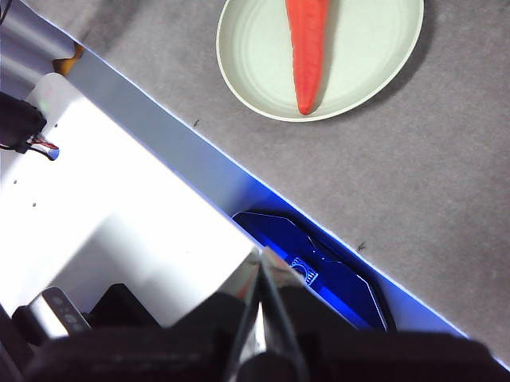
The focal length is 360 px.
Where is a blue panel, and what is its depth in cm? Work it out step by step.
Position in the image: (319, 267)
Edges: (248, 212), (387, 324)
Size in pixels = √((387 - 248)² + (324 - 212)²) = 179 px
Physical size ≈ 47.6 cm
Distance from the camera = focal length · physical size / size in pixels = 360 · 47.6 / 179 = 95.7 cm
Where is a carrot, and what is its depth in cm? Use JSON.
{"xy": [307, 56], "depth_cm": 34.0}
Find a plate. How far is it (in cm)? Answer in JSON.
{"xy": [366, 72], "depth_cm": 34.0}
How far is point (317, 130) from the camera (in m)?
0.353
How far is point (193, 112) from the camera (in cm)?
40.3
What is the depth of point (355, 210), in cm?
32.7
